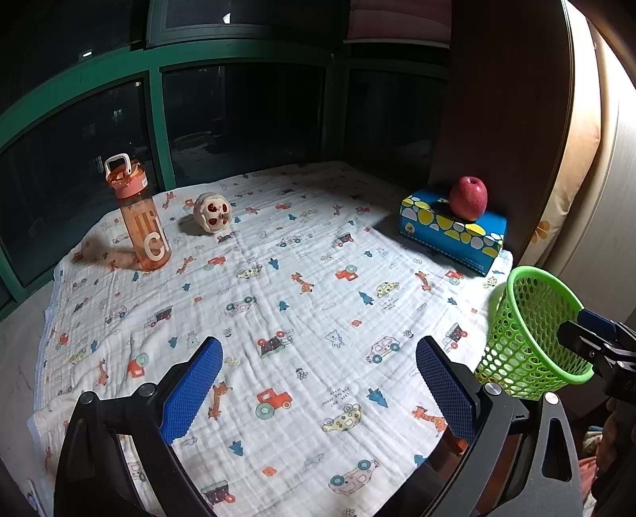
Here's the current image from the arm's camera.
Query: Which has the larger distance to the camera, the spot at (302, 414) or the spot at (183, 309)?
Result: It's the spot at (183, 309).
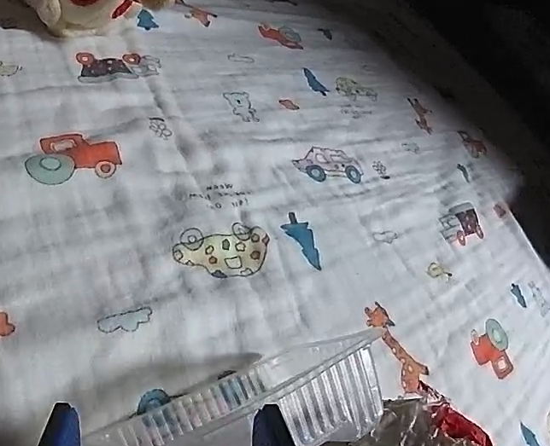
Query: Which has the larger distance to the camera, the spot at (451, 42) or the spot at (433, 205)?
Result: It's the spot at (451, 42).
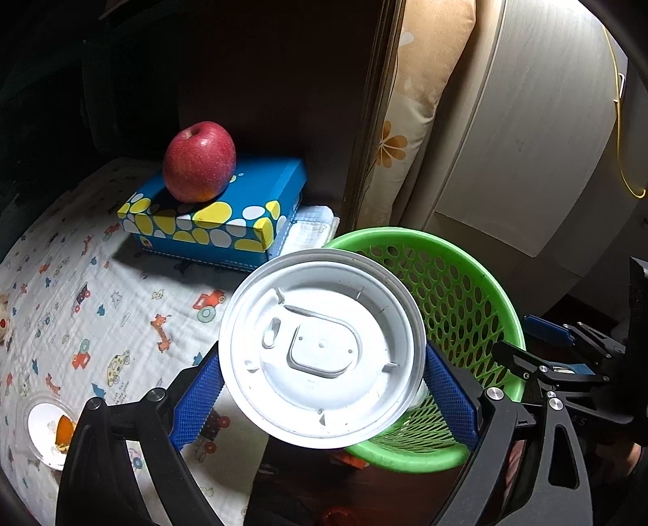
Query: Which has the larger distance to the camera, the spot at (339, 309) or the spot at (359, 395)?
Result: It's the spot at (339, 309).
